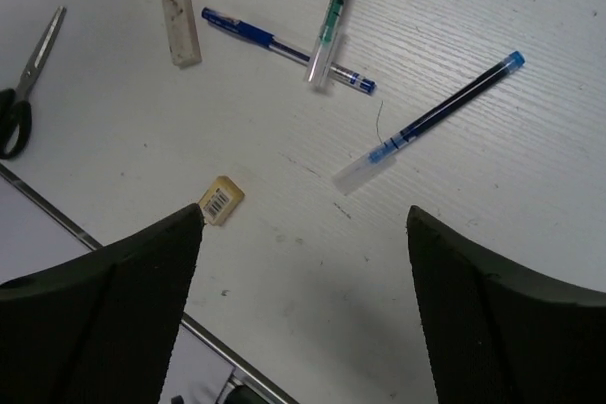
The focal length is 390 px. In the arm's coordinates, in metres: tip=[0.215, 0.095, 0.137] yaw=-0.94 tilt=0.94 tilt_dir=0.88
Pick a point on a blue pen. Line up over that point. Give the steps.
Blue pen: at (370, 164)
Spot straight below the gripper: (370, 195)
Offset right in the image ≈ 0.000 m
Offset up in the image ≈ 0.022 m
Image right, in the arm's axes = (cos(yaw), sin(yaw)) = (cos(-0.94), sin(-0.94)) = (0.590, -0.808)
Image up, in the arm's axes = (-sin(yaw), cos(yaw)) = (0.808, 0.590)
Move = offset right * image right + offset up * image up = 0.000 * (0.590, -0.808) + 0.022 * (0.808, 0.590) = (0.018, 0.013) m
New position = tip + move = (0.215, 0.095) + (0.018, 0.013) = (0.233, 0.108) m
Distance to move = sqrt(0.018^2 + 0.013^2) = 0.022 m
Lined up already (within 0.02 m)? 0.022 >= 0.02, so no
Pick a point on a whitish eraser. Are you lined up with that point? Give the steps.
Whitish eraser: at (176, 6)
Spot straight below the gripper: (370, 195)
Offset right in the image ≈ -0.151 m
Offset up in the image ≈ 0.145 m
Image right, in the arm's axes = (cos(yaw), sin(yaw)) = (cos(-0.94), sin(-0.94)) = (0.590, -0.808)
Image up, in the arm's axes = (-sin(yaw), cos(yaw)) = (0.808, 0.590)
Move = offset right * image right + offset up * image up = -0.151 * (0.590, -0.808) + 0.145 * (0.808, 0.590) = (0.028, 0.208) m
New position = tip + move = (0.215, 0.095) + (0.028, 0.208) = (0.243, 0.303) m
Distance to move = sqrt(0.028^2 + 0.208^2) = 0.210 m
Lined up (within 0.02 m)? 0.210 >= 0.02, so no
